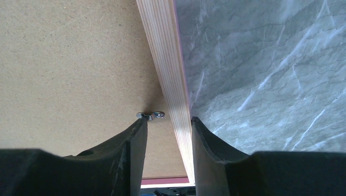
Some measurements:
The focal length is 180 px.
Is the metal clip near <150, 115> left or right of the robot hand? Left
